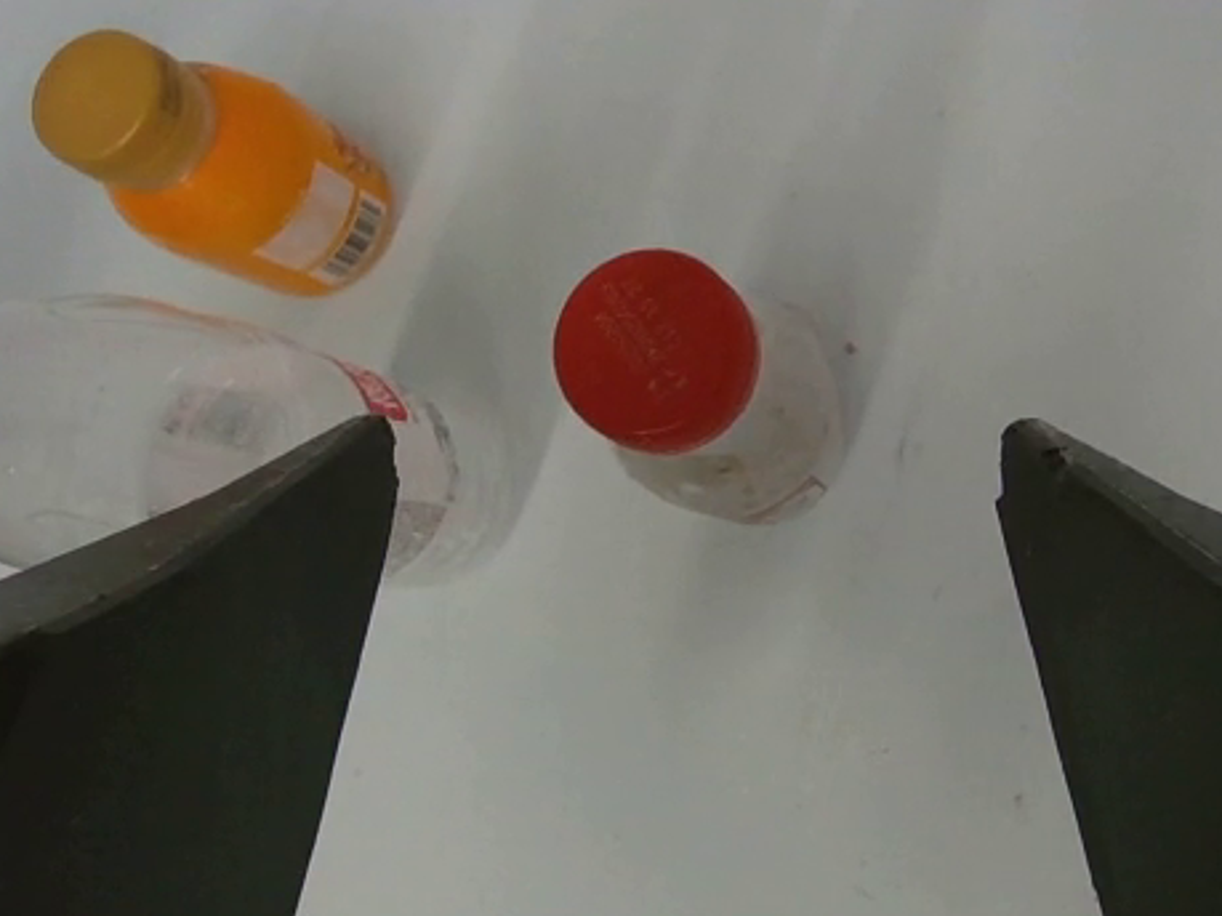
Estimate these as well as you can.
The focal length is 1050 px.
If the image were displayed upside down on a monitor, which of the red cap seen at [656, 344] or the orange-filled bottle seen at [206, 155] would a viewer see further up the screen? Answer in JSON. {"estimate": "the red cap"}
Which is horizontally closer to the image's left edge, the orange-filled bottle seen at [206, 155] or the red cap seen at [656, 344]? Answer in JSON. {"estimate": "the orange-filled bottle"}
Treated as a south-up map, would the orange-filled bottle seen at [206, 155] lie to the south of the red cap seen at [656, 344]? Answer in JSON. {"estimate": "yes"}
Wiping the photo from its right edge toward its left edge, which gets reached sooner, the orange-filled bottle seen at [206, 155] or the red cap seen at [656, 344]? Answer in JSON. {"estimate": "the red cap"}
